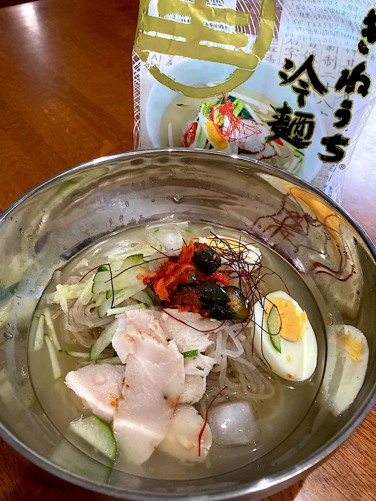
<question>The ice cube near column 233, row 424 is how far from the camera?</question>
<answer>The ice cube near column 233, row 424 sits 29.4 centimetres from the camera.</answer>
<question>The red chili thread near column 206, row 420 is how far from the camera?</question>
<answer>The red chili thread near column 206, row 420 sits 29.7 centimetres from the camera.</answer>
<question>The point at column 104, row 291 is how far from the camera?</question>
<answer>The point at column 104, row 291 sits 33.5 centimetres from the camera.</answer>
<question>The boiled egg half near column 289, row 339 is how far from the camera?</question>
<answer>The boiled egg half near column 289, row 339 sits 31.8 centimetres from the camera.</answer>
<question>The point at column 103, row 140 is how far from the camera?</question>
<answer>The point at column 103, row 140 sits 44.2 centimetres from the camera.</answer>
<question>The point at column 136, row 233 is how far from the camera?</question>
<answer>The point at column 136, row 233 sits 38.6 centimetres from the camera.</answer>
